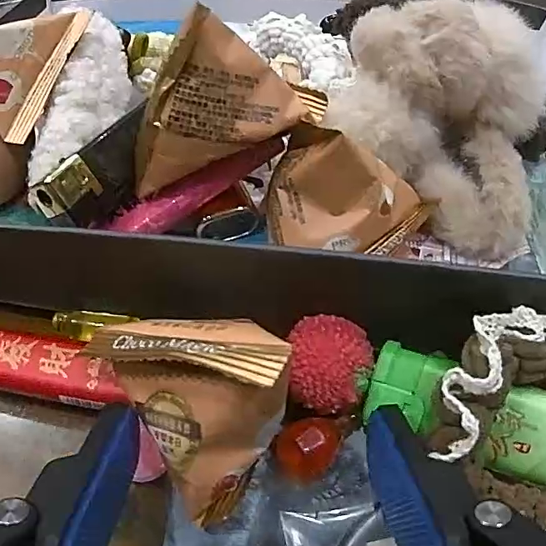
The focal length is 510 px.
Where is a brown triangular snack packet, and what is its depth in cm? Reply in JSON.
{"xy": [216, 100], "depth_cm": 13.1}
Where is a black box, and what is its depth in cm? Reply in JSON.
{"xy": [419, 303], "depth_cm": 12.3}
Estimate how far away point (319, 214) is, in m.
0.14
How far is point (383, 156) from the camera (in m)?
0.15
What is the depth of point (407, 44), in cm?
14.5
